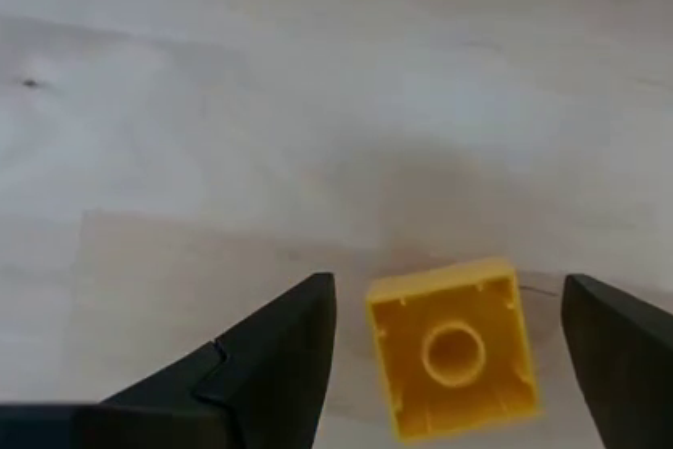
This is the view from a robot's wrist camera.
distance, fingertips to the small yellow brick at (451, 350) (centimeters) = 1
